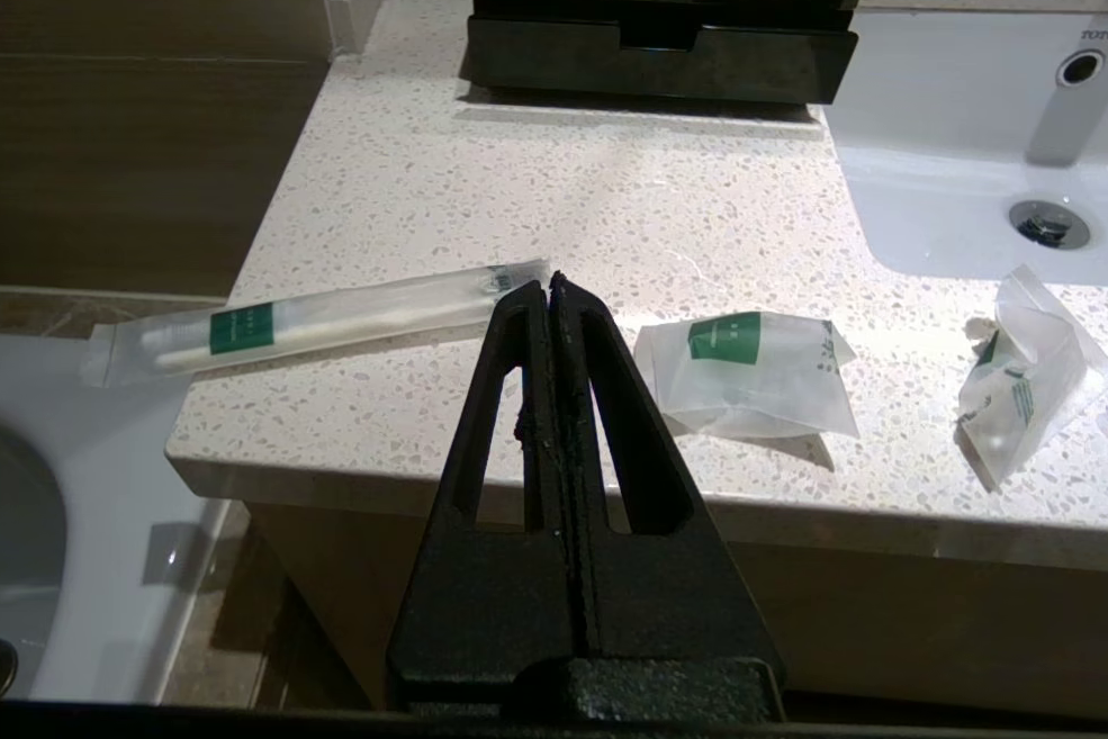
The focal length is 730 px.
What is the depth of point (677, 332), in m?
0.314
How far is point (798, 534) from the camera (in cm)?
29.0
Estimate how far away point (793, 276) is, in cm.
35.3
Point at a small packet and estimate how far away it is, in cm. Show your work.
Location: (739, 369)
Edge pixels: (744, 313), (747, 438)
Size in pixels = √((747 - 744)² + (438 - 313)²) = 125 px
Physical size ≈ 5.1 cm
Depth = focal length · physical size / size in pixels = 730 · 5.1 / 125 = 29.8 cm
